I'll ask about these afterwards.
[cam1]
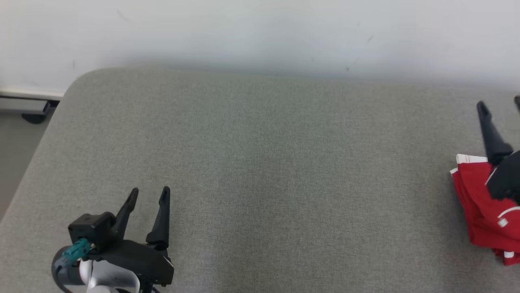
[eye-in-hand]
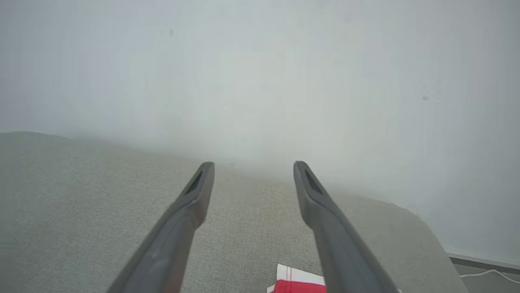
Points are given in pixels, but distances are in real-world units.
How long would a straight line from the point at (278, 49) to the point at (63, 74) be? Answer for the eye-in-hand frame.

about 593 mm

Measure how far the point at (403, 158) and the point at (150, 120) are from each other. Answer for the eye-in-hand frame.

about 677 mm

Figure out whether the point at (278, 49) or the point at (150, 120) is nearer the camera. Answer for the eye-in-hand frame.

the point at (278, 49)

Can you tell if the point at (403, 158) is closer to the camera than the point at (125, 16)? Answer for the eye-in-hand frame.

no

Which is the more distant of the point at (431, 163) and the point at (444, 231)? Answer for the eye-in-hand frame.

the point at (444, 231)

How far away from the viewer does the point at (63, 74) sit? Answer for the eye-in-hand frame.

about 531 mm

